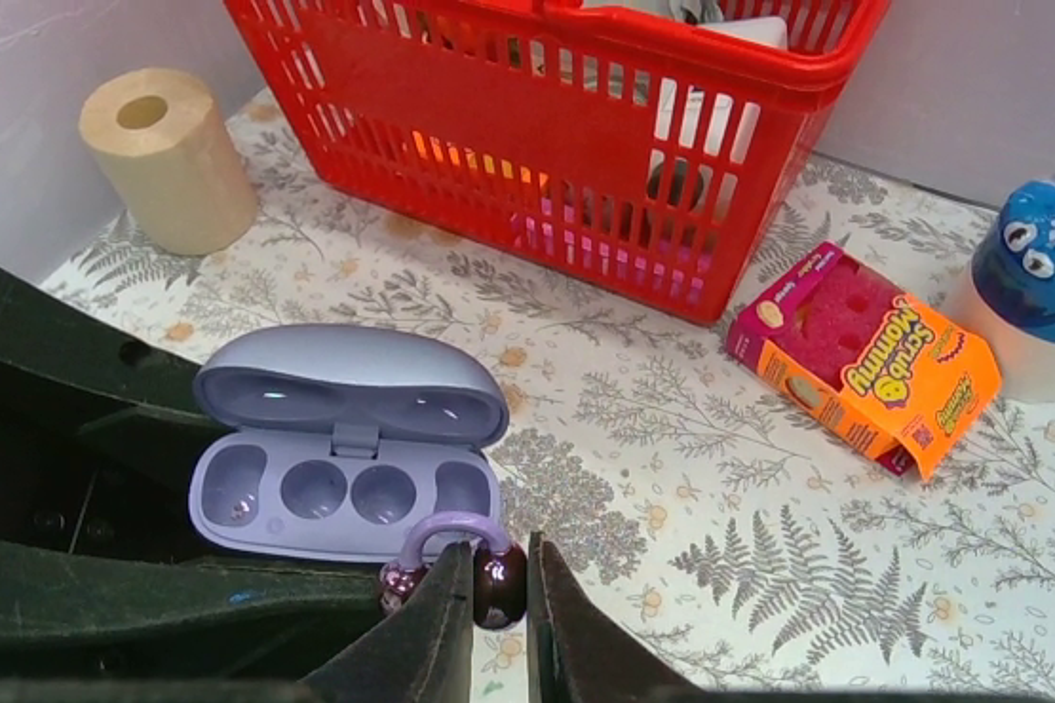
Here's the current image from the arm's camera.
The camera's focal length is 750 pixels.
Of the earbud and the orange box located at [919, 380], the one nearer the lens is the earbud.
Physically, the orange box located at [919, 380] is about 16.1 centimeters in length.
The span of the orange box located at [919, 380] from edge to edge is 11.1 centimeters.
